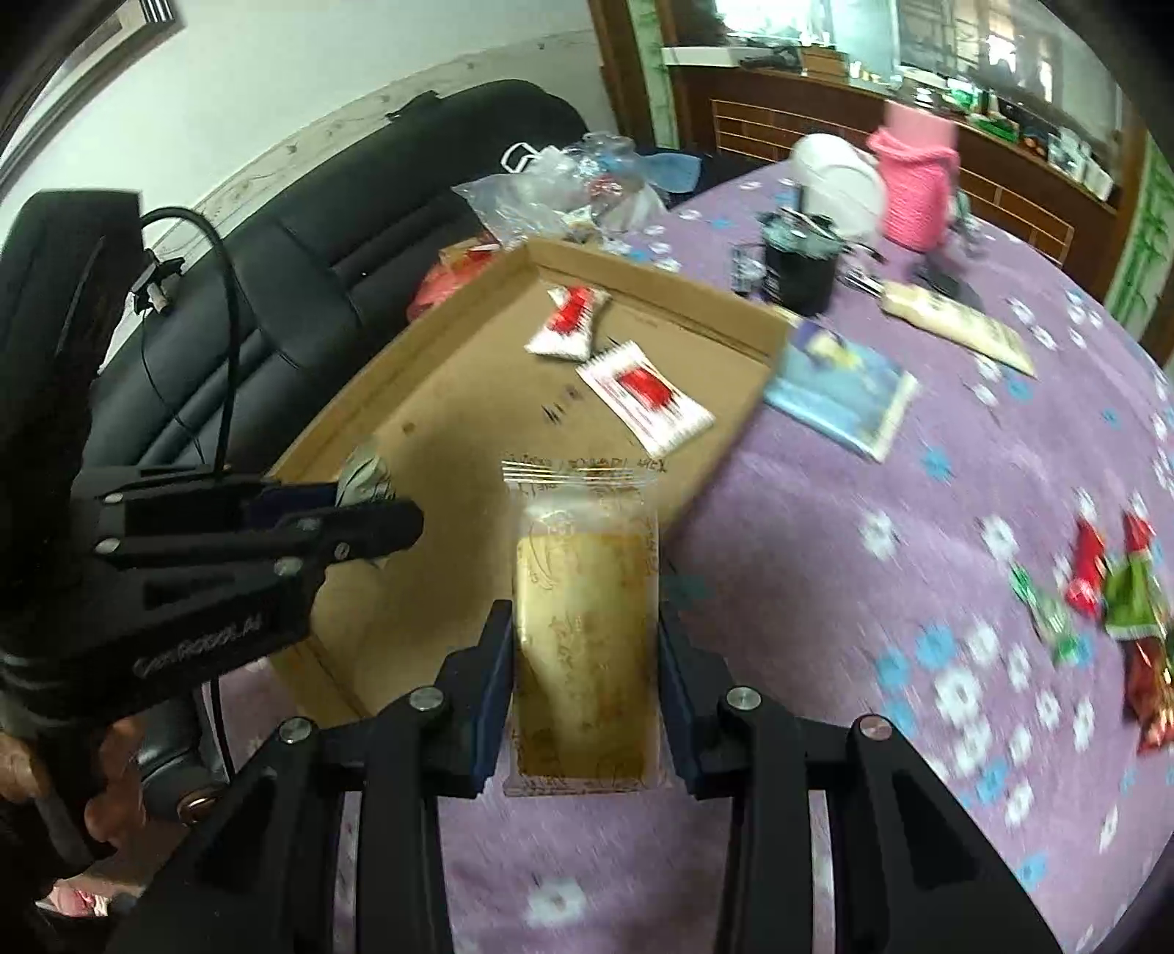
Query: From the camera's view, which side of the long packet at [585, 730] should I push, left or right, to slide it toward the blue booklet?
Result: Left
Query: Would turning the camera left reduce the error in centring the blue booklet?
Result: No
